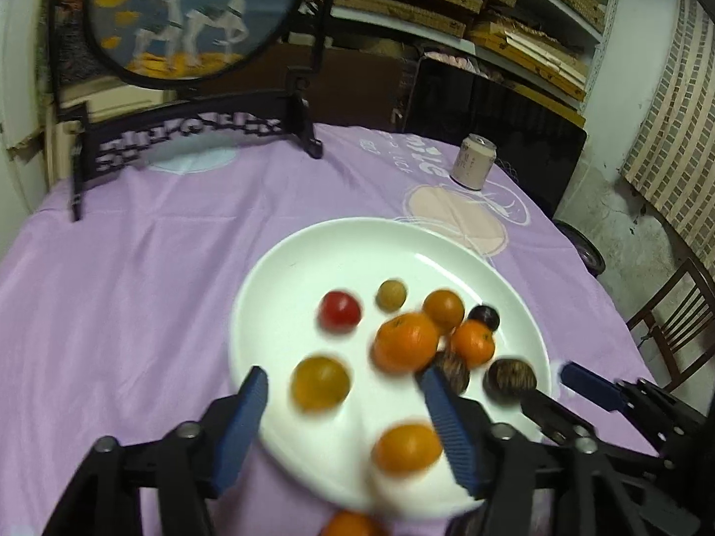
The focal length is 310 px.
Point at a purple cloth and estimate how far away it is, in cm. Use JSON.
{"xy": [97, 325], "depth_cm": 19.0}
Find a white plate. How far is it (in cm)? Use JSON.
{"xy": [266, 294], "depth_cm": 22.3}
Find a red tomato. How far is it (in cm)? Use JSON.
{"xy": [339, 310], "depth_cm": 21.8}
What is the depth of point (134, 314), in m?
0.20
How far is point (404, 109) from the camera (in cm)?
101.1
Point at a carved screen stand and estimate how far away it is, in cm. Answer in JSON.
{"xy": [185, 125], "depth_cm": 35.4}
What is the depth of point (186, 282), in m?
0.24
